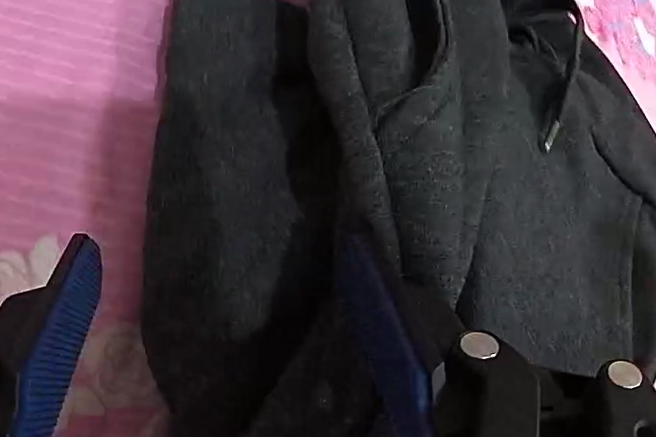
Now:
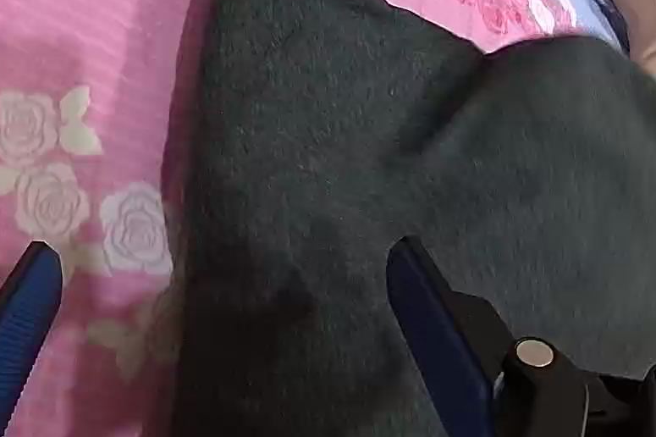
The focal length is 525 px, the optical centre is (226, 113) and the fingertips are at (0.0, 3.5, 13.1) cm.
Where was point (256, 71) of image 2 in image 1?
[224, 181]
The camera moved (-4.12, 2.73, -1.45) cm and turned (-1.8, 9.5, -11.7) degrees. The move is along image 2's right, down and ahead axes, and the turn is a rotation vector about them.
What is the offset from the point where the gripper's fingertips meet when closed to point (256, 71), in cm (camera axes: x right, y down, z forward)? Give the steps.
Same point in image 1: (224, 181)
Lens distortion: small
Without the rotation = (224, 181) rotated by (1.8, -9.5, 11.7) degrees = (124, 155)
Shift in x = 124 − 256 = -132 px
Pixels from centre = 124 − 226 = -102 px
Depth = (focal length × move right − pixels from centre × move ahead) / shift = (525 × (-4.12) − (-102) × (-1.45)) / (-132) = (-2163 − 147.9) / (-132) = -2310.9 / (-132) = 17.5 cm
Right of the camera = (x − centre x) × depth / focal length = (256 − 226) × 17.5 / 525 = 1.0 cm
Down from the camera = (y − centre y) × depth / focal length = (71 − 113) × 17.5 / 525 = -1.4 cm
Offset = (right, down, depth) − fingertips = (1.0, -1.4, 17.5) − (0.0, 3.5, 13.1) = (1.0, -4.9, 4.4) cm
Would the fingertips close on that exact spot? no
